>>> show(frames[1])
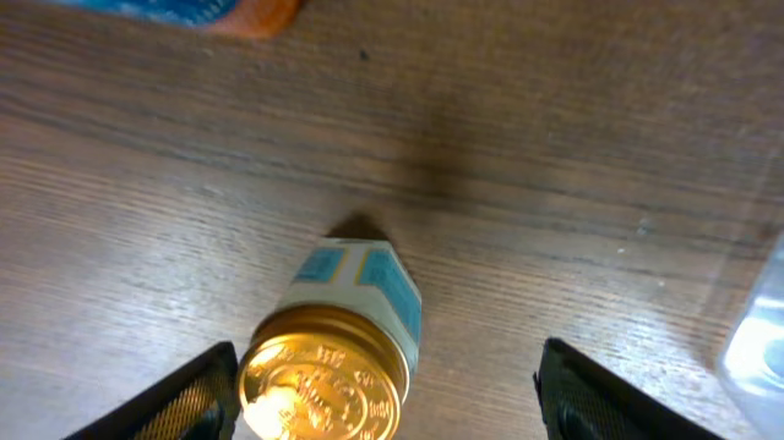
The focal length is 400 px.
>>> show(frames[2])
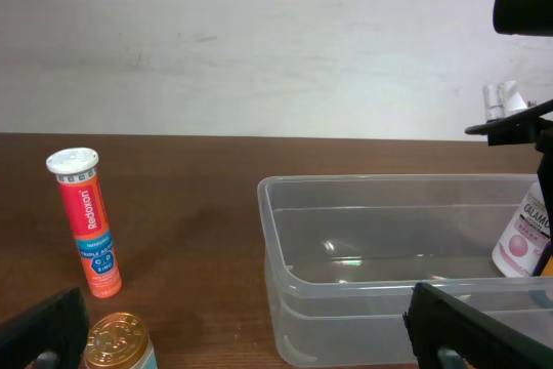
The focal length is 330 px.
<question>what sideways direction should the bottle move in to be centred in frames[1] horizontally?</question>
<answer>right</answer>
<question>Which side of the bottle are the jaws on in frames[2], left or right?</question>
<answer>left</answer>
